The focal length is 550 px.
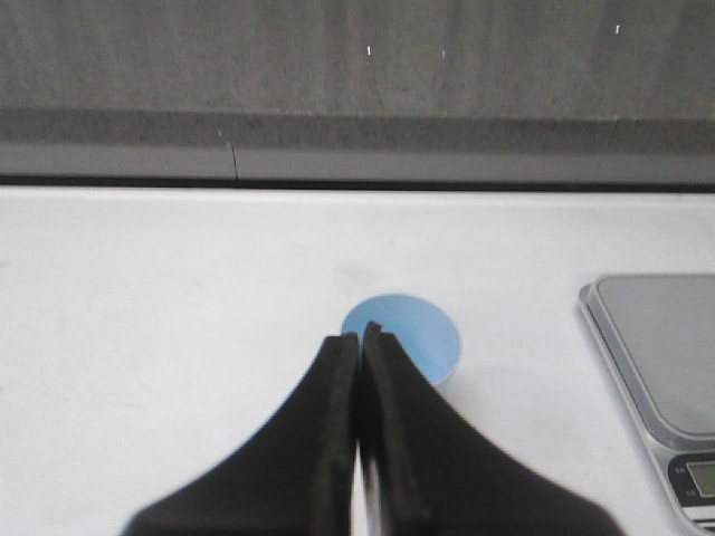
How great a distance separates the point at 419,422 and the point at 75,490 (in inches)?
13.50

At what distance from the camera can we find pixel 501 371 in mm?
418

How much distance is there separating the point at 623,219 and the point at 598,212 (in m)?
0.025

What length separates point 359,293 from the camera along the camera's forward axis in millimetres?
473

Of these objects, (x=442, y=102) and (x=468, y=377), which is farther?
(x=442, y=102)

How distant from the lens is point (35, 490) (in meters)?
0.340

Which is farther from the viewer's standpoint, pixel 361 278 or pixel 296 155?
pixel 296 155

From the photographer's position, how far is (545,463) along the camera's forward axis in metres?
0.365

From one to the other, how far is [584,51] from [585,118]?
0.567 ft

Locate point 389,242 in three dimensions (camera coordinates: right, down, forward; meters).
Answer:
(0.030, 0.000, 0.522)

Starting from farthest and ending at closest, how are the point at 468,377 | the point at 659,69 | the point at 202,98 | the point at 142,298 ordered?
1. the point at 659,69
2. the point at 202,98
3. the point at 142,298
4. the point at 468,377

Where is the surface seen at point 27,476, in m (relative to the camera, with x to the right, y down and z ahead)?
(-0.208, 0.147, 0.347)

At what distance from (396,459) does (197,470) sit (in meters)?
0.321

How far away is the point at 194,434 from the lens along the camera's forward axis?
371 millimetres

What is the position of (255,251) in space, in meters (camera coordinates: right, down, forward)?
(-0.095, 0.008, 0.504)

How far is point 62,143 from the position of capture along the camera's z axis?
1.742ft

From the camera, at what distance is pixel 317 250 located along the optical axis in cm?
51.0

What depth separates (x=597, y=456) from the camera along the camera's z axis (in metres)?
0.369

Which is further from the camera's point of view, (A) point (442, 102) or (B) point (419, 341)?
(A) point (442, 102)

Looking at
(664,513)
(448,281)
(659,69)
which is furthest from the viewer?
(659,69)

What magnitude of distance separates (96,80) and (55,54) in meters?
0.091

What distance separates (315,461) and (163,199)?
52.6 centimetres

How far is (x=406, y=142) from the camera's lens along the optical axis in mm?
540
